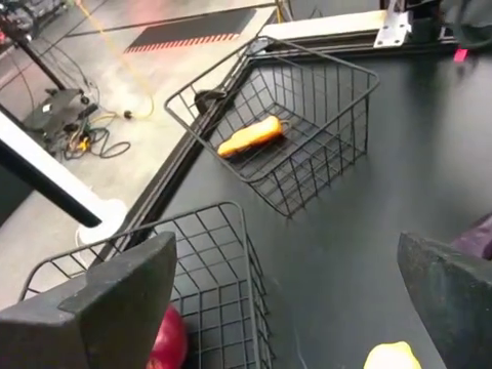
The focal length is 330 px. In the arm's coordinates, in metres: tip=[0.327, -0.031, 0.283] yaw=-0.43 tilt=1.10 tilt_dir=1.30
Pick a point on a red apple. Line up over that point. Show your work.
Red apple: pixel (169, 338)
Going straight down, the gripper lands: below the picture
Error right in the picture ≈ -0.185 m
Error up in the picture ≈ 0.057 m
Picture right, in the arm's axes = (cos(yaw), sin(yaw)) = (cos(-0.43), sin(-0.43)) = (0.909, -0.417)
Picture up, in the arm's axes = (-sin(yaw), cos(yaw)) = (0.417, 0.909)
Move = error right · picture right + error up · picture up = -0.185 · (0.909, -0.417) + 0.057 · (0.417, 0.909) = (-0.144, 0.129) m
New position = tip + move = (0.327, -0.031) + (-0.144, 0.129) = (0.183, 0.098) m
Length of the move = √((-0.144)² + 0.129²) = 0.193 m
Lined up before moving (within 0.02 m)? 0.193 ≥ 0.02, so no
